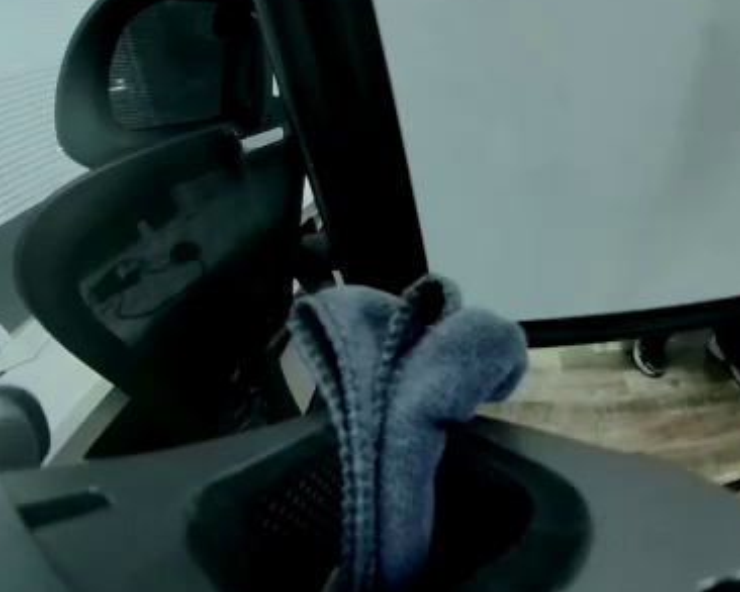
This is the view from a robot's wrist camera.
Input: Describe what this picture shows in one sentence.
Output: A folded blue-grey cloth is held up close to the camera, with a black mesh office chair on the left, a large pale panel behind, and someone's shoes on a wood-look floor at the right.
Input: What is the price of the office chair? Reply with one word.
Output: Unknown
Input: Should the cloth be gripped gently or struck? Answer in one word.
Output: Gently
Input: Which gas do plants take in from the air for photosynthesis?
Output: Carbon dioxide
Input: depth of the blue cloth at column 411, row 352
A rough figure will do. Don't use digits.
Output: Eighty-seven millimetres
